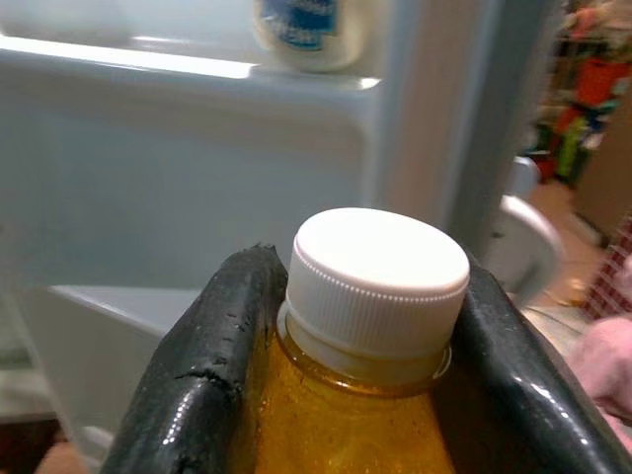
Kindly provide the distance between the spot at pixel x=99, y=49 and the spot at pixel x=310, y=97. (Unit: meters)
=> 0.151
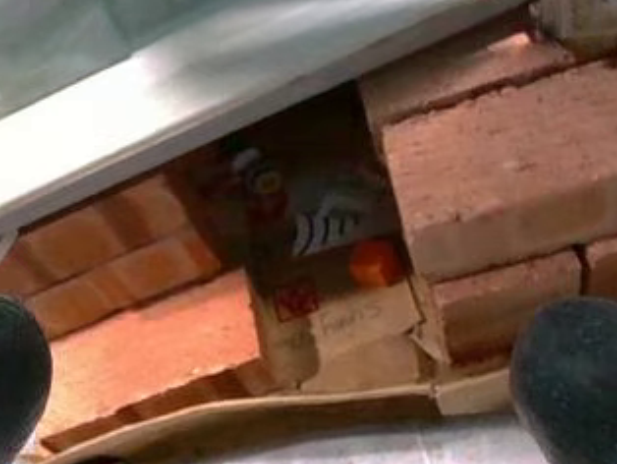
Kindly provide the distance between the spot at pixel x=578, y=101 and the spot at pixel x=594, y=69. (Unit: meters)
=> 0.026
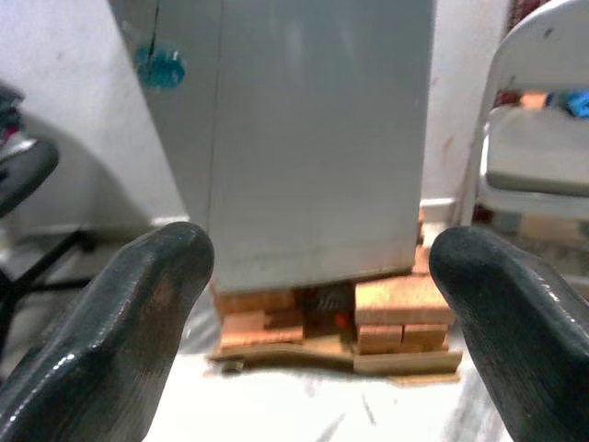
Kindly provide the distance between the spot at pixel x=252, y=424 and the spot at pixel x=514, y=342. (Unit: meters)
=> 0.878
